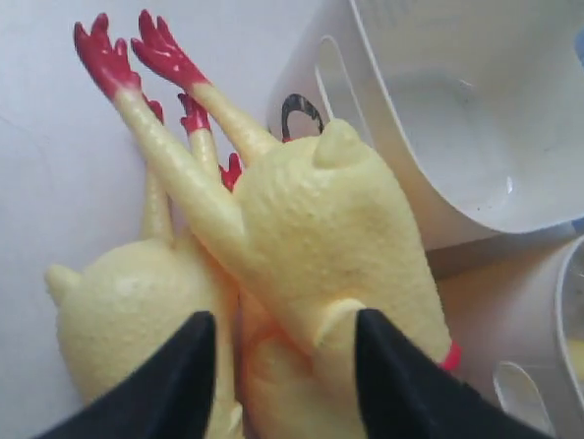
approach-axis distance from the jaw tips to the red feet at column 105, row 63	13 centimeters.
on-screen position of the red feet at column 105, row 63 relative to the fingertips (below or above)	Above.
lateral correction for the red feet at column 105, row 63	Left.
